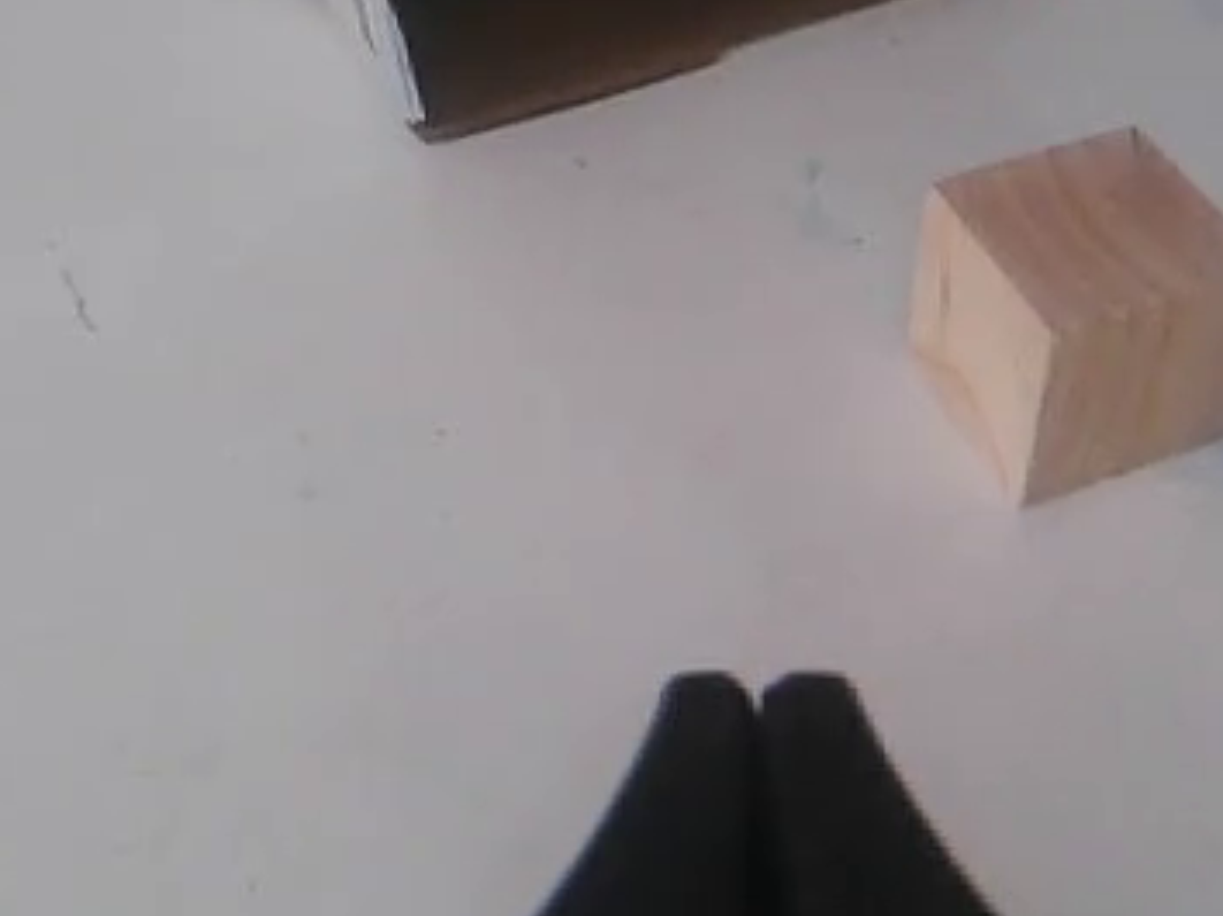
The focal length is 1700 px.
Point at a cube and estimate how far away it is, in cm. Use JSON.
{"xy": [1086, 292], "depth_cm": 38.6}
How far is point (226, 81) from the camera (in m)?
0.54
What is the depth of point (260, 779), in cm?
36.5
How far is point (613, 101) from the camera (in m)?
0.54
